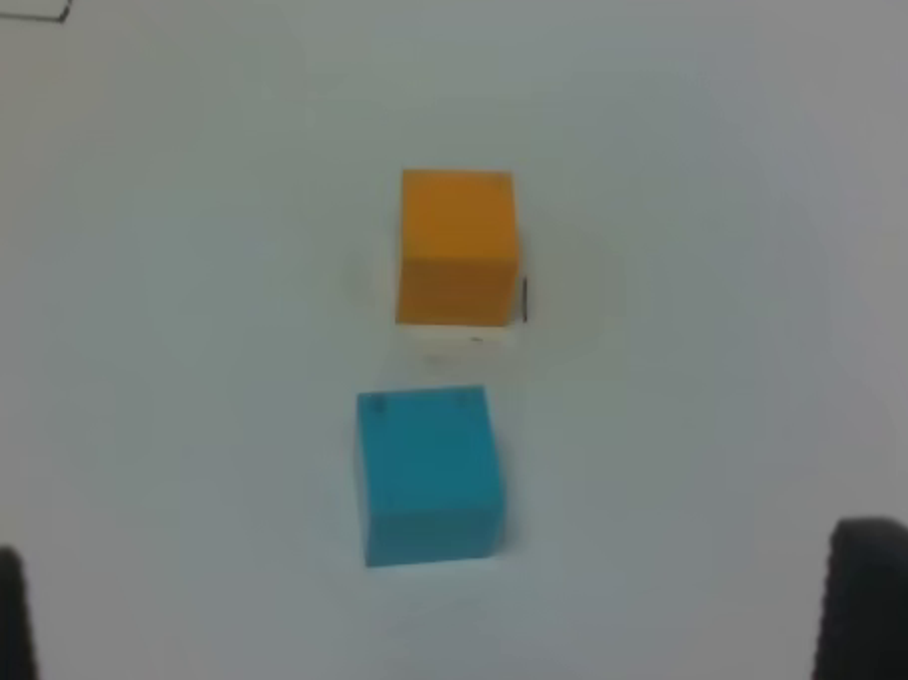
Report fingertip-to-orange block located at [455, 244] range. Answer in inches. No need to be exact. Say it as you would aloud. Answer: Twelve inches
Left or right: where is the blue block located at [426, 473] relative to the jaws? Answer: Right
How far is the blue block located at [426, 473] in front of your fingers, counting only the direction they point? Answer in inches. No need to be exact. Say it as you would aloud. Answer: Eight inches
